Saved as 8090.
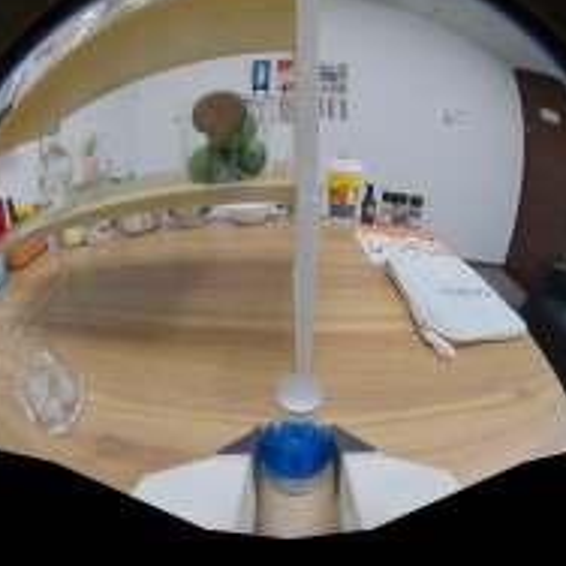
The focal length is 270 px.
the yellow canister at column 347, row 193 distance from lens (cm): 55.4
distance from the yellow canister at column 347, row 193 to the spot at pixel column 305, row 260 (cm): 45.4
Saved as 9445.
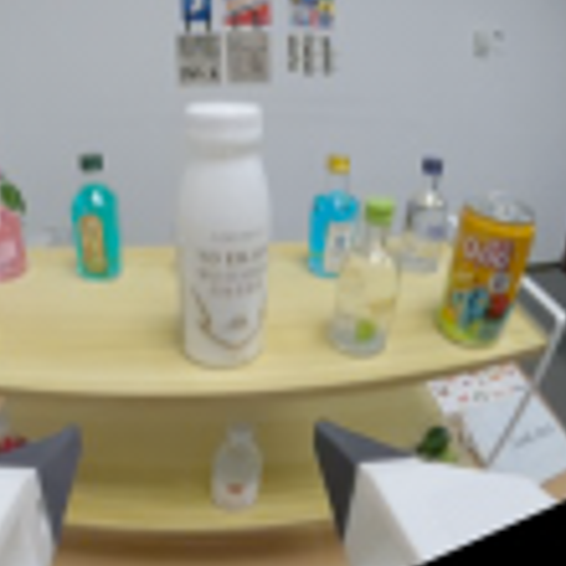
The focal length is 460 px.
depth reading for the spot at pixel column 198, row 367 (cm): 26.7
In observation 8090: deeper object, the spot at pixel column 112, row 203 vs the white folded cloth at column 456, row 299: white folded cloth at column 456, row 299
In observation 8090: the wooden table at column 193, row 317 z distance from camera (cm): 29.7
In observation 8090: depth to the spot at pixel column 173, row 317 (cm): 29.6
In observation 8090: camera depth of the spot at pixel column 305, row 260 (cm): 16.0
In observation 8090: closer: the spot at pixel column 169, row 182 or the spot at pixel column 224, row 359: spot at pixel column 169, row 182
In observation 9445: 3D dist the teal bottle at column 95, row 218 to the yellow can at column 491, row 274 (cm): 28.3
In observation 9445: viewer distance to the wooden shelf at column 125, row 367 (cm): 25.8
